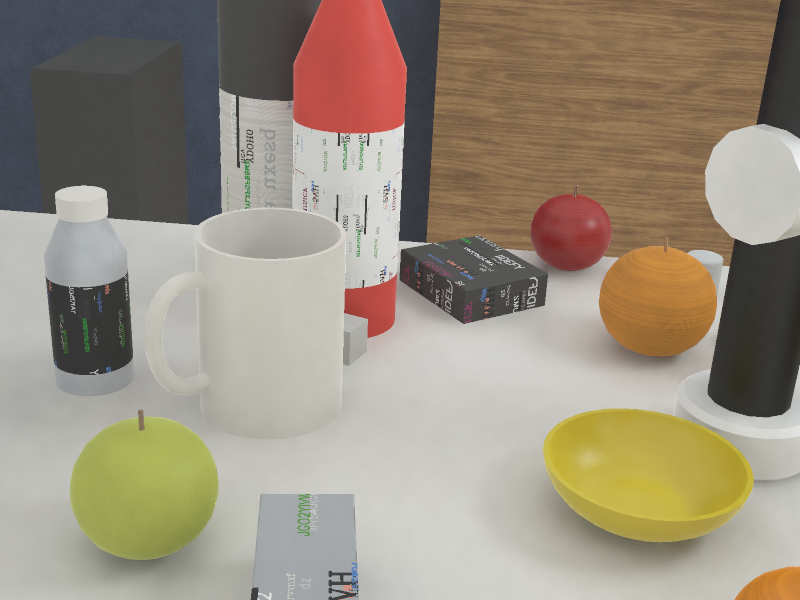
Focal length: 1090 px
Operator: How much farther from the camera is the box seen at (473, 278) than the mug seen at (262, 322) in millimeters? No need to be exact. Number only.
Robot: 199
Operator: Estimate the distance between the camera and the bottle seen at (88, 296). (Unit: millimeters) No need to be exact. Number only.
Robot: 655
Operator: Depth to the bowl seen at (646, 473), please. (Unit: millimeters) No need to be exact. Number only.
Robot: 621
